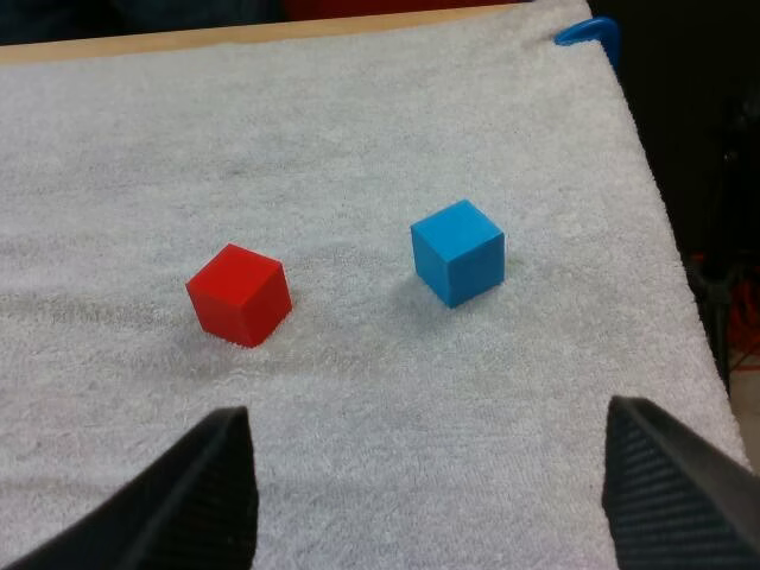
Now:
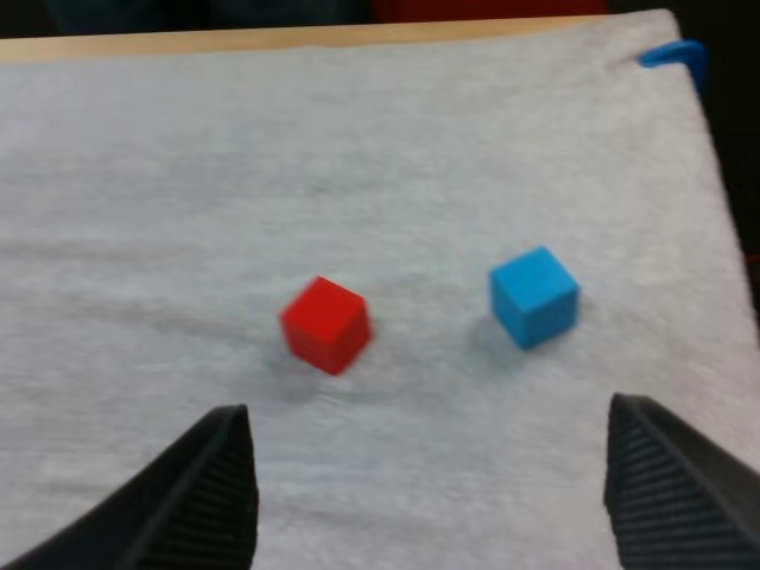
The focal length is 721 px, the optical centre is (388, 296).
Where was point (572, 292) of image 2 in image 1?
[498, 240]
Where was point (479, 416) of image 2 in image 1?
[406, 374]
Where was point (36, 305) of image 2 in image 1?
out of view
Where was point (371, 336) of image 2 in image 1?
[290, 307]
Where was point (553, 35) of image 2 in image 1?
[468, 22]
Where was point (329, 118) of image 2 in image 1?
[244, 107]
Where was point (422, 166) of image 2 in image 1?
[340, 145]
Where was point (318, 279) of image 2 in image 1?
[230, 247]
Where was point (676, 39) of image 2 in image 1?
[589, 18]
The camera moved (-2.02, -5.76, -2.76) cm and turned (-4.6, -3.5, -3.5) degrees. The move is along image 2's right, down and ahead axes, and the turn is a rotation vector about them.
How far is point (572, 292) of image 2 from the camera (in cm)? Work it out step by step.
Match in image 1: (498, 240)
Lens distortion: small
Corrected for the turn = (498, 240) rotated by (4.6, 3.5, 3.5) degrees = (550, 189)
Parallax in y = 189 - 292 = -103 px
Pixels from centre = 189 - 296 = -107 px
Depth = (focal length · move down - pixels from centre · move ahead) / parallax = (721 · (-5.76) - (-107) · (-2.76)) / (-103) = (-4152.96 - 295.32) / (-103) = -4448.28 / (-103) = 43.2 cm
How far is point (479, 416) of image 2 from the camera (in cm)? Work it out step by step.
Match in image 1: (406, 374)
Lens distortion: small
Corrected for the turn = (406, 374) rotated by (4.6, 3.5, 3.5) degrees = (447, 318)
Parallax in y = 318 - 416 = -98 px
Pixels from centre = 318 - 296 = 22 px
Depth = (focal length · move down - pixels from centre · move ahead) / parallax = (721 · (-5.76) - 22 · (-2.76)) / (-98) = (-4152.96 - (-60.72)) / (-98) = -4092.24 / (-98) = 41.8 cm
